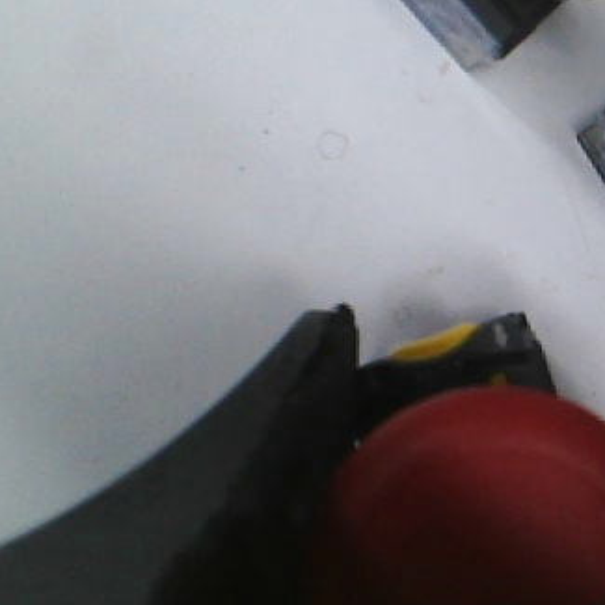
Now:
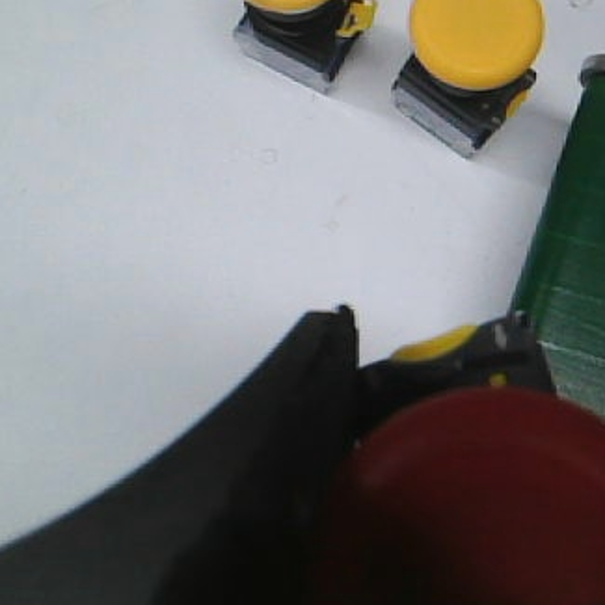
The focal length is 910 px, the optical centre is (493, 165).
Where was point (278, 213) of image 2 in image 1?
[314, 257]
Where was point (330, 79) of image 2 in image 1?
[502, 52]
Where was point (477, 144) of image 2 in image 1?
out of view
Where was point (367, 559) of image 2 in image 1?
on the gripper
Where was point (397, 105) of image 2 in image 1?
[584, 135]
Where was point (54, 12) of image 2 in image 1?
out of view
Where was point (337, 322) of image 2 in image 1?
on the gripper
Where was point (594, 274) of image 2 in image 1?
out of view
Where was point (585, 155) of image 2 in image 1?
out of view
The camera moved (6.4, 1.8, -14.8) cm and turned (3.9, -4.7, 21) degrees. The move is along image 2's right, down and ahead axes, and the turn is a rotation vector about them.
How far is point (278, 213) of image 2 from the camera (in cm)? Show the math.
In image 1: (314, 257)
Lens distortion: small
Without the rotation = (314, 257) rotated by (-3.9, 4.7, -21) degrees = (443, 362)
Parallax in x = 443 - 278 = 165 px
Pixels from centre = 443 - 493 = -50 px
Depth = (focal length * move right - pixels from centre * move ahead) / parallax = (910 * 6.4 - (-50) * (-14.8)) / 165 = (5824 - 740) / 165 = 5084 / 165 = 30.8 cm
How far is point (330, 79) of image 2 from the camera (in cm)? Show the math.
In image 1: (502, 52)
Lens distortion: small
Without the rotation = (502, 52) rotated by (-3.9, 4.7, -21) degrees = (545, 104)
Parallax in x = 545 - 330 = 215 px
Pixels from centre = 545 - 493 = 52 px
Depth = (focal length * move right - pixels from centre * move ahead) / parallax = (910 * 6.4 - 52 * (-14.8)) / 215 = (5824 - (-769.6)) / 215 = 6593.6 / 215 = 30.7 cm
